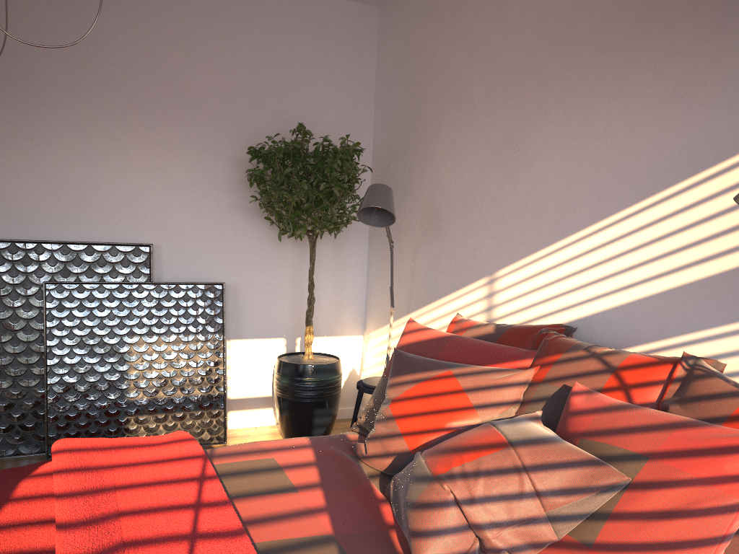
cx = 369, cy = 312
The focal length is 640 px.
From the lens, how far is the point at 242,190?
4.18 m

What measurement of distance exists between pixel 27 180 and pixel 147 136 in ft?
2.37

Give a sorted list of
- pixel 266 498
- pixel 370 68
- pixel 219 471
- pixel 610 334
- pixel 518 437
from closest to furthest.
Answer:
1. pixel 518 437
2. pixel 266 498
3. pixel 219 471
4. pixel 610 334
5. pixel 370 68

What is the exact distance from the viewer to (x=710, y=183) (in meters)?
2.16

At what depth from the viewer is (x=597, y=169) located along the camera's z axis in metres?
2.62

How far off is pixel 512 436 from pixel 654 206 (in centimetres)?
114

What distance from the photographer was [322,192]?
12.5 ft

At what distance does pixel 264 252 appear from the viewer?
4.29 meters

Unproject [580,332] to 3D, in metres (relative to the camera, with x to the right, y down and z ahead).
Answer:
(0.90, 0.09, 2.72)

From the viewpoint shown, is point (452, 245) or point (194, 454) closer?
point (194, 454)

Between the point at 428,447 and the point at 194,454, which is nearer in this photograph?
the point at 194,454

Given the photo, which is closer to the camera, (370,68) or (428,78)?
(428,78)

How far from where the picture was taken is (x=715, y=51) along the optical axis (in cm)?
214

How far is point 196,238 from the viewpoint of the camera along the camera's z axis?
4093 mm

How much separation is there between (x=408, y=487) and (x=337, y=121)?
123 inches

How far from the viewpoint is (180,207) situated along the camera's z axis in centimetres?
403

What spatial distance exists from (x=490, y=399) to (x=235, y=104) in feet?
9.00

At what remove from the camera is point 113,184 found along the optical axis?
384 cm

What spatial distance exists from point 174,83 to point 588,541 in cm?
351

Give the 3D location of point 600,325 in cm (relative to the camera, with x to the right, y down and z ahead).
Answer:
(95, 6, 262)

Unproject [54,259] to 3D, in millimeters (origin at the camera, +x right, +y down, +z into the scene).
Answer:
(-1815, -305, 3683)

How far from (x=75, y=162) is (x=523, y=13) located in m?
2.61

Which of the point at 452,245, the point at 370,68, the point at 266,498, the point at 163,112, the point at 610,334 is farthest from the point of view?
the point at 370,68
